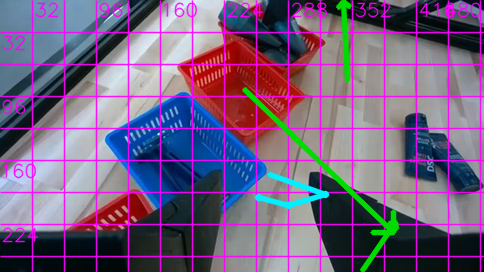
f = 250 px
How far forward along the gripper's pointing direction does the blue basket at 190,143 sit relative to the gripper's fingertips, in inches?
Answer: 8.9
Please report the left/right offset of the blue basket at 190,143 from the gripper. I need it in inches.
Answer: left 3.4
